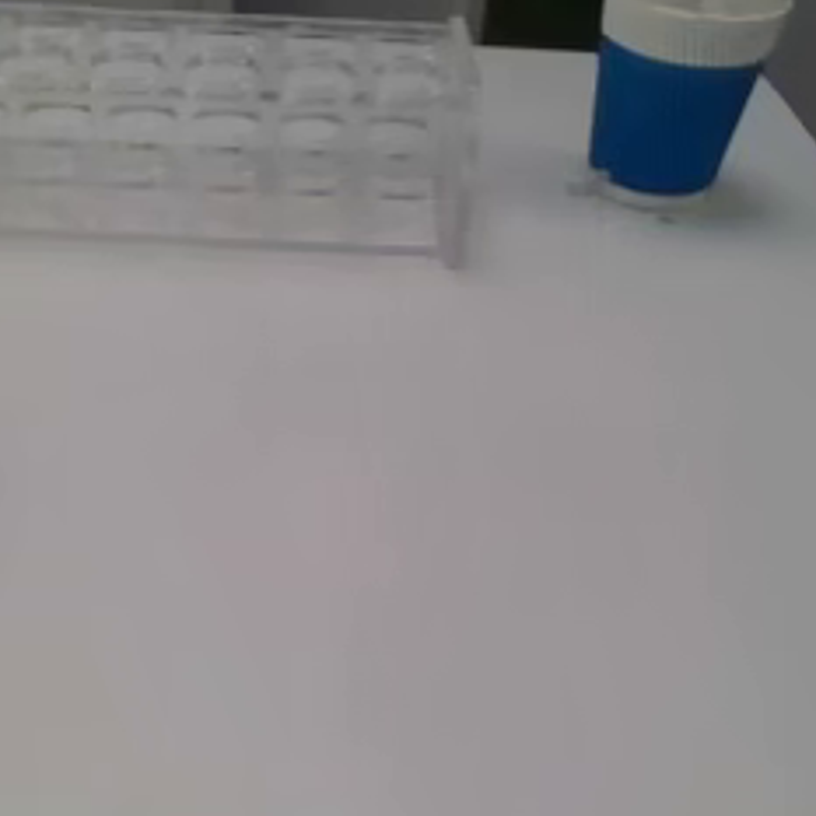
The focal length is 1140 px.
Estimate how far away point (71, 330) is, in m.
0.423
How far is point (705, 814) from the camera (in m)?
0.284
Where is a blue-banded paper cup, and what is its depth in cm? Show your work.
Pixel: (691, 19)
Opposite edges: (600, 74), (750, 89)
Size in the image = √((750 - 600)² + (89 - 74)²) = 151 px
Real size ≈ 6.2 cm
Depth = focal length · real size / size in the image = 1140 · 6.2 / 151 = 46.8 cm
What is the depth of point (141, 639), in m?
0.318
